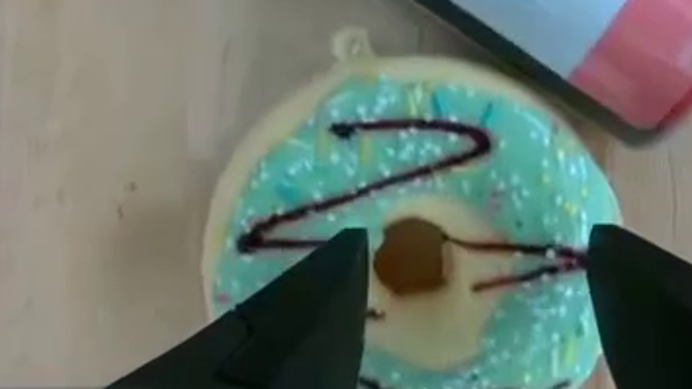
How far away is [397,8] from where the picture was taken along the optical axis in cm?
13.9

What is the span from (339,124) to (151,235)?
60 millimetres

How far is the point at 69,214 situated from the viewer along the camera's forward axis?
0.504 ft

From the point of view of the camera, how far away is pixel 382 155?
0.374ft

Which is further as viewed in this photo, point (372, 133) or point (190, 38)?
point (190, 38)

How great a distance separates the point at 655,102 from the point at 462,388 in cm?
6.2

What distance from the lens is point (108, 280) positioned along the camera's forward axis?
0.154 metres

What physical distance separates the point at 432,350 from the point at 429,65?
0.052 metres

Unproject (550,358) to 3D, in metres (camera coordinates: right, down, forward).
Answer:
(0.037, 0.030, 0.115)

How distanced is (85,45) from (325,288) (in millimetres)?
98

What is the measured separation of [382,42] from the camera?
14.1 centimetres

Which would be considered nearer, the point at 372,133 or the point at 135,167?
the point at 372,133

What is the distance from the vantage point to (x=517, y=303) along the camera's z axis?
4.49 inches

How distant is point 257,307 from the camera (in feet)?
0.255

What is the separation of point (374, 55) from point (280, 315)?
8.0cm

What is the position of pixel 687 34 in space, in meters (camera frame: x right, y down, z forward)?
(0.058, -0.027, 0.101)

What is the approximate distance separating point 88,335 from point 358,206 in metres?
0.078

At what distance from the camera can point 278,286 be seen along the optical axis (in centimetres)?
8.4

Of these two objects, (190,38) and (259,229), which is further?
(190,38)

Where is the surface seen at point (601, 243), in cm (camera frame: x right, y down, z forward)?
(4.0, 0.8, 9.7)

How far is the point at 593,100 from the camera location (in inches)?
4.38
